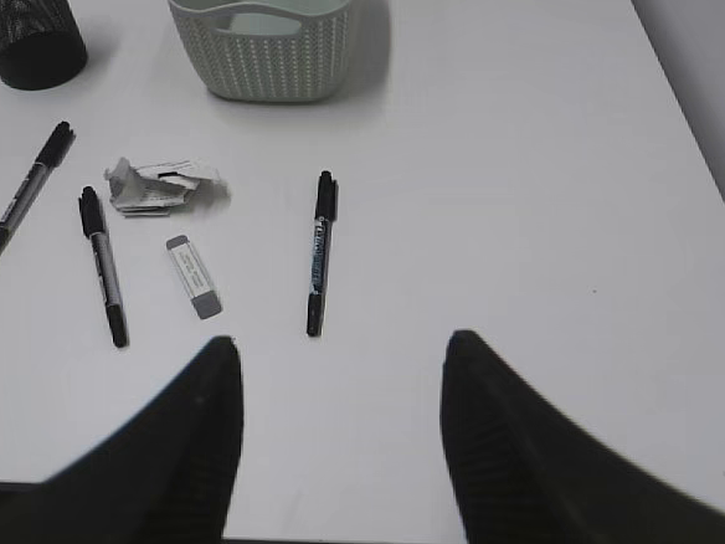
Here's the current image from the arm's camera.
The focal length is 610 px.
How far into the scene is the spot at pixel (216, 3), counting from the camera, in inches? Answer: 22.0 in.
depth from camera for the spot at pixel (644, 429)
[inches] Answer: 13.7 in.
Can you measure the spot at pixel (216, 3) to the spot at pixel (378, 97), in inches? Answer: 7.2 in.
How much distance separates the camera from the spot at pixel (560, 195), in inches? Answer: 17.9 in.
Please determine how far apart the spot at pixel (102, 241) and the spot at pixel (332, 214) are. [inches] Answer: 6.2 in.
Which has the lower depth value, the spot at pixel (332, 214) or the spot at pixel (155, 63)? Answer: The spot at pixel (332, 214).
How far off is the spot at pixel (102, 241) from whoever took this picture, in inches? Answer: 16.2 in.
